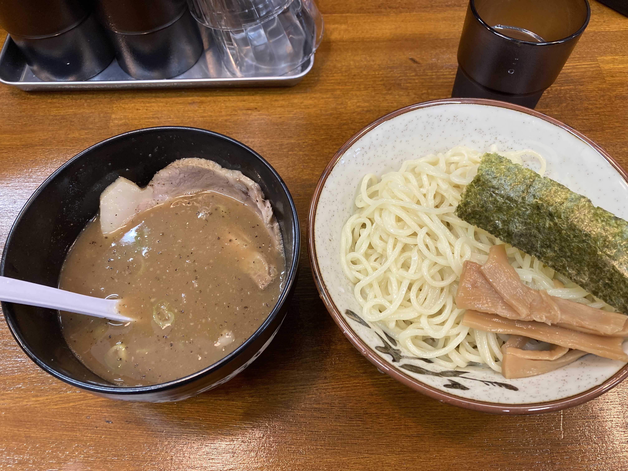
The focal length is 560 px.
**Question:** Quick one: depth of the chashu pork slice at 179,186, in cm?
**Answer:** 33.8 cm

